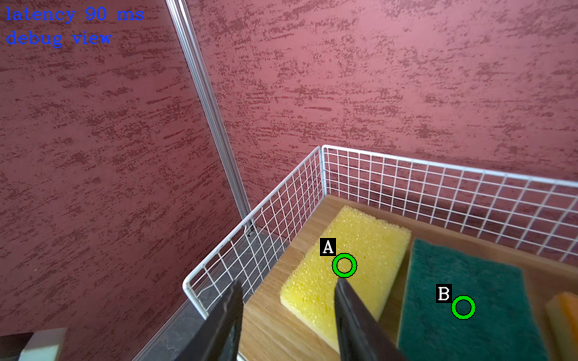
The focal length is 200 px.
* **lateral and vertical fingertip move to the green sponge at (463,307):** 0.121 m to the right and 0.048 m down
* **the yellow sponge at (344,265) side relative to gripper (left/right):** right
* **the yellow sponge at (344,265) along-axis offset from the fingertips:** 0.059 m
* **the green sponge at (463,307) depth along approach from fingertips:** 0.022 m
